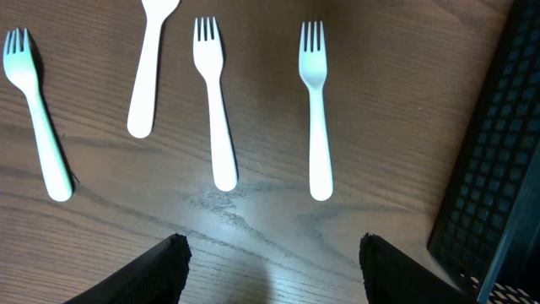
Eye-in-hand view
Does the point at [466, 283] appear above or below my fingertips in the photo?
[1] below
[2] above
1
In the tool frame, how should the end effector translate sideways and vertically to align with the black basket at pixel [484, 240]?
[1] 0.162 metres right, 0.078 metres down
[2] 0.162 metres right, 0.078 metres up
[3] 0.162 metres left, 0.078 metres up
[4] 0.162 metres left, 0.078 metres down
1
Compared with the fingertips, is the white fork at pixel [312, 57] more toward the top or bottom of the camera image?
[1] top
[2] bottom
1
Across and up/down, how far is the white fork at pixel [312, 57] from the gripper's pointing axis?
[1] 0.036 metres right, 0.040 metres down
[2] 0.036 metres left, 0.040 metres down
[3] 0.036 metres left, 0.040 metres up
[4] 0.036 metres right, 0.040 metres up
4
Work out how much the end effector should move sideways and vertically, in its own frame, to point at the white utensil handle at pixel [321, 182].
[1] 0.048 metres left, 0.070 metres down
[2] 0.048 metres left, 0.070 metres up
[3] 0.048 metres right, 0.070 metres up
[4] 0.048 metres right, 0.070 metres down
4
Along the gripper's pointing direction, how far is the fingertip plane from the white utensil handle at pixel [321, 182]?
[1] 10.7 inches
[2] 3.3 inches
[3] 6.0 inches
3
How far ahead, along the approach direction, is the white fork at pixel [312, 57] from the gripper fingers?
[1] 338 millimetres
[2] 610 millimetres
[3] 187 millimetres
3
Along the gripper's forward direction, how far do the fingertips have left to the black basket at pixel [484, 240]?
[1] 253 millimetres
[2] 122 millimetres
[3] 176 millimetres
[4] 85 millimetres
4
